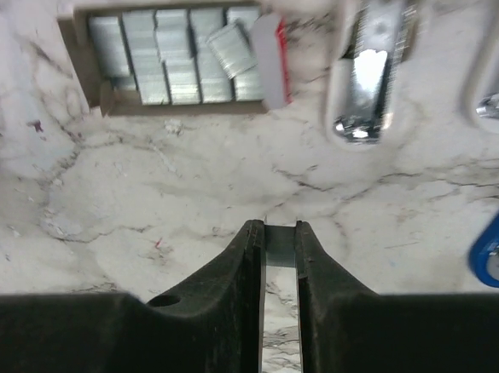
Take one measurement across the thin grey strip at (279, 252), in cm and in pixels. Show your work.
Actual size ≈ 1.7 cm
Endpoints: (279, 267), (280, 226)
Size in pixels = √((280 − 279)² + (267 − 226)²) = 41 px
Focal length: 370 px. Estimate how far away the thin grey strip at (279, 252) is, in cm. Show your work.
Depth = focal length × actual size / size in pixels = 370 × 1.7 / 41 = 15.3 cm
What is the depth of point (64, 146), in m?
0.168
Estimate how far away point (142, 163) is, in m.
0.172
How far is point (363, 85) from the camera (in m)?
0.139
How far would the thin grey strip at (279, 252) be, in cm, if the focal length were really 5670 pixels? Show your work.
Depth = focal length × actual size / size in pixels = 5670 × 1.7 / 41 = 235.1 cm
